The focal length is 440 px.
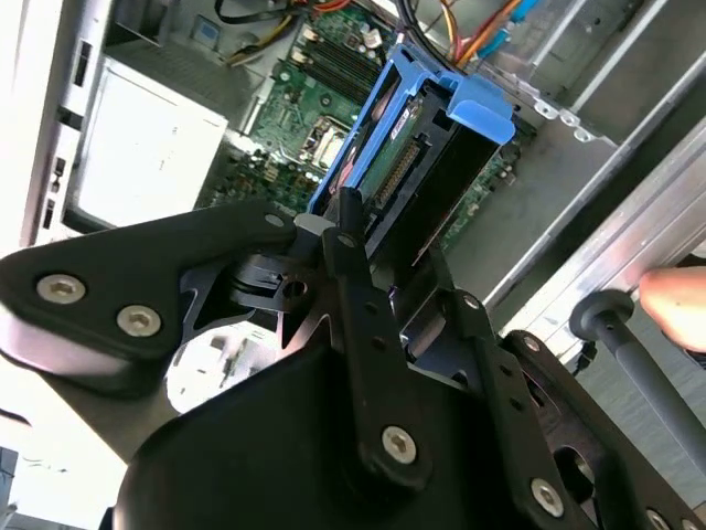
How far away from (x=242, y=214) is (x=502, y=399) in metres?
0.07

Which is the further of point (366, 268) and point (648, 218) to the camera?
point (648, 218)

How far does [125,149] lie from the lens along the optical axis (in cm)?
29.0

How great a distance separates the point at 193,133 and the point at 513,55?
0.759ft

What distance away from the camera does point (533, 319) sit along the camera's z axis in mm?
572

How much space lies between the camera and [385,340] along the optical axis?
8.5 centimetres

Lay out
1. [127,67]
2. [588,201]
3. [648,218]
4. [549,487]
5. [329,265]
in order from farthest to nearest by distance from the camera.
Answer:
[648,218], [588,201], [127,67], [329,265], [549,487]

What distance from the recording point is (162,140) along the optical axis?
0.944 ft

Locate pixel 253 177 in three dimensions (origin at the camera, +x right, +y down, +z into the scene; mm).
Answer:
(-102, -88, 449)

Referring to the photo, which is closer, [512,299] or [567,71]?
[512,299]

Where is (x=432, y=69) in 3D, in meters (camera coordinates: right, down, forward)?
(0.026, -0.063, 0.141)

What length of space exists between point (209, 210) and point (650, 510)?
0.11m

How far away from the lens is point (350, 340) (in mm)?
81

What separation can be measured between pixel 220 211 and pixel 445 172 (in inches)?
2.70

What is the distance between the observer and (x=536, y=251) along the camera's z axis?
12.73 inches

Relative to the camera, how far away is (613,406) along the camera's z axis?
2039 millimetres

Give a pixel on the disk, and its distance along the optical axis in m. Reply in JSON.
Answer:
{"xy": [408, 155], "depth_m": 0.135}

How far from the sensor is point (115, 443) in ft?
0.20
